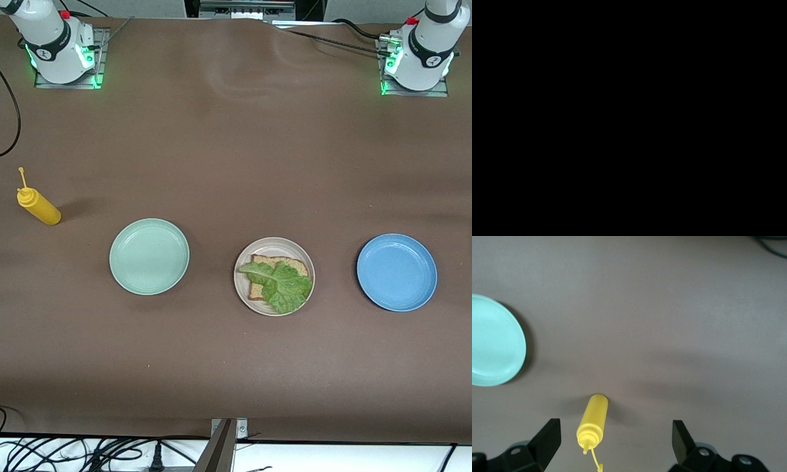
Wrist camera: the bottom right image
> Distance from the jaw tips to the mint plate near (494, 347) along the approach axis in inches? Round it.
11
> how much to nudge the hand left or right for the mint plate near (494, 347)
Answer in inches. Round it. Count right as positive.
-12
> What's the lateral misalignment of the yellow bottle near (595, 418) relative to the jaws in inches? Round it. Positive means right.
-2
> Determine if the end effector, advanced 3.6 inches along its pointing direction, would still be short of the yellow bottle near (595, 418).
Yes.
